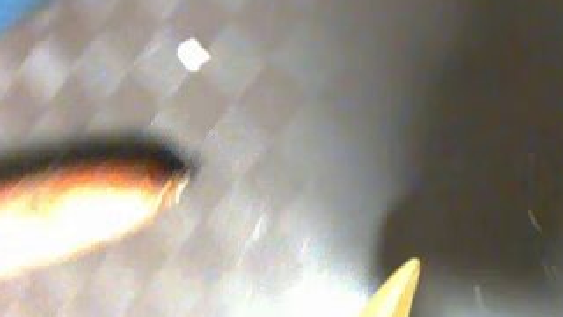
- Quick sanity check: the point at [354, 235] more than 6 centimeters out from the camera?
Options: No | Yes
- Yes
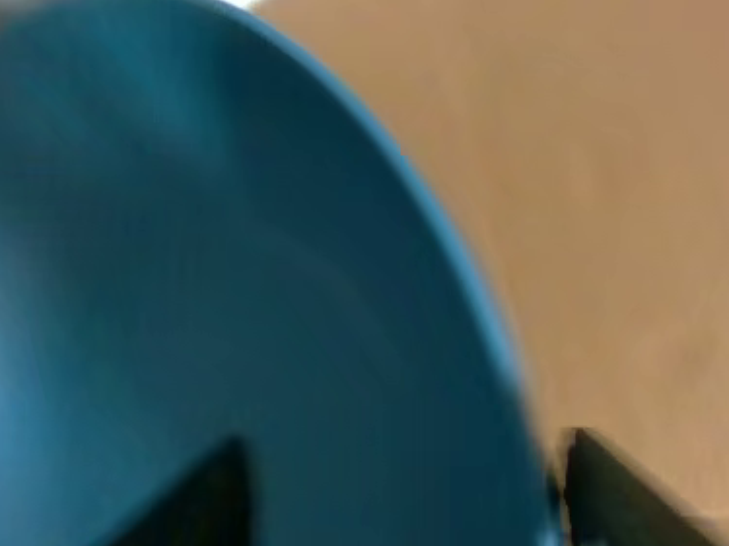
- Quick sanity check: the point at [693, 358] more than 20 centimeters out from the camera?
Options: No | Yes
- Yes
